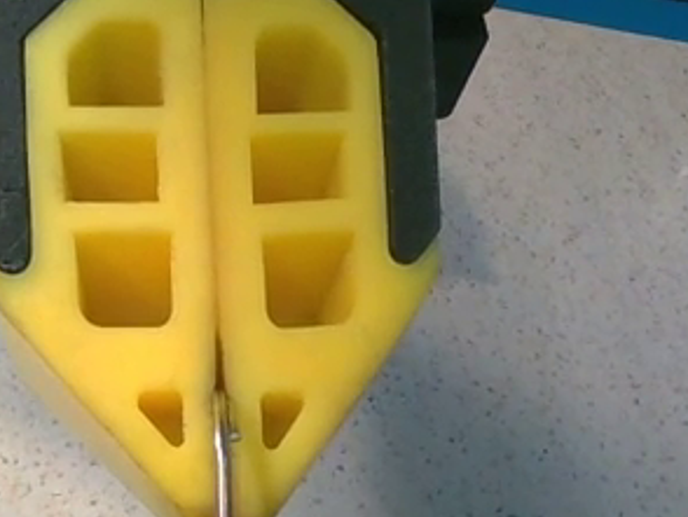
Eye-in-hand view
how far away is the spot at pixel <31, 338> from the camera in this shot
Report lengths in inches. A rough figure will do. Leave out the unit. 4
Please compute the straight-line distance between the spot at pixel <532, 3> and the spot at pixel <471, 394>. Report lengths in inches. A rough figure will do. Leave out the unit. 15
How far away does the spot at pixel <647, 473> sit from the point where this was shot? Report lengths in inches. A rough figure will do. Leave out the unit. 18
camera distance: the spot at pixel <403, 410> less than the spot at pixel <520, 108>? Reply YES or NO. YES.
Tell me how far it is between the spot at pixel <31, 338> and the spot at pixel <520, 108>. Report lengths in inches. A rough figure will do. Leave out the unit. 21
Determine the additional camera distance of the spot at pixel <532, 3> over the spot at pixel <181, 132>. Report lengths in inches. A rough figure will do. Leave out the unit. 24
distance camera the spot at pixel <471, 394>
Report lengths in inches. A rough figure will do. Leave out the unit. 17
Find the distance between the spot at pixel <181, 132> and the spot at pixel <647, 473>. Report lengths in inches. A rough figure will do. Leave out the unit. 16
